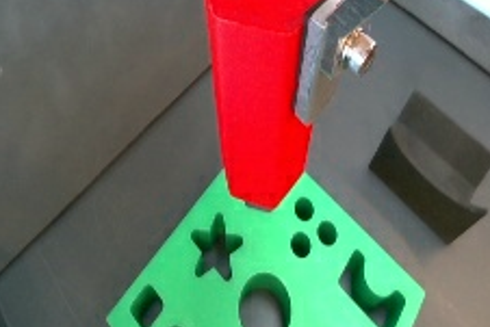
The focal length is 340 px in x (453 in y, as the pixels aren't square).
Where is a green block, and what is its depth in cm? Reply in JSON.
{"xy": [347, 312], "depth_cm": 33.9}
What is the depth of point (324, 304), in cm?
34.2
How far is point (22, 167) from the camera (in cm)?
38.8
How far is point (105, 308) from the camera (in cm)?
38.1
